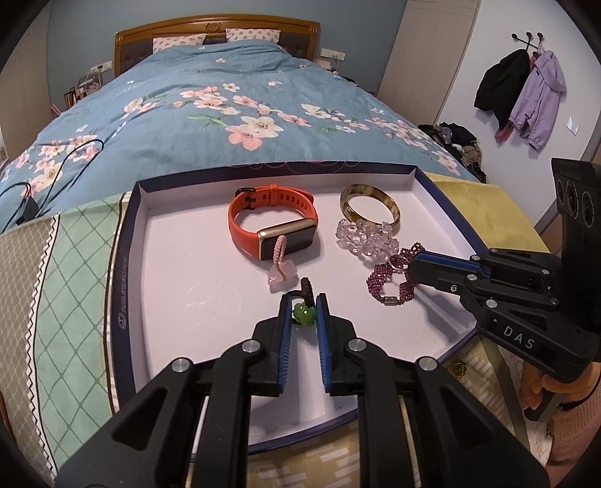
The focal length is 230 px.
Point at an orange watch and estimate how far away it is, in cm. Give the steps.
Pixel: (299, 232)
Endpoints: (228, 227), (317, 216)
Size in pixels = √((317 - 228)² + (227 - 216)²) = 90 px
Real size ≈ 6.4 cm
Distance = focal length × real size / size in pixels = 230 × 6.4 / 90 = 16.4 cm
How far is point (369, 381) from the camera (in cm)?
6.1
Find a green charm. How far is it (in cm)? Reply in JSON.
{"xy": [303, 314], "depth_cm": 12.6}
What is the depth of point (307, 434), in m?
0.073
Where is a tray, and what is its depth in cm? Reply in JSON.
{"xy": [188, 295], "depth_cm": 13.2}
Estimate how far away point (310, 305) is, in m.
0.128
